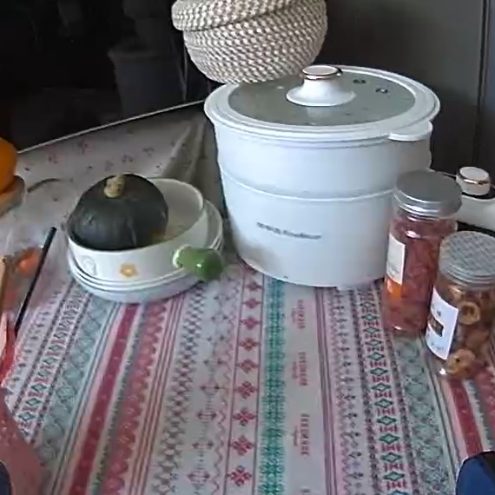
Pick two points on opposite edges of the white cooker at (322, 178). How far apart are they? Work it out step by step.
Physical size ~ 21.8 cm
Opposite edges: (322, 66), (322, 285)
Size in the image = 285 - 66 = 219 px
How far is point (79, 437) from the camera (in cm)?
42.8
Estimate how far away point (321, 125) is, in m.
0.45
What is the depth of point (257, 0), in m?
0.46
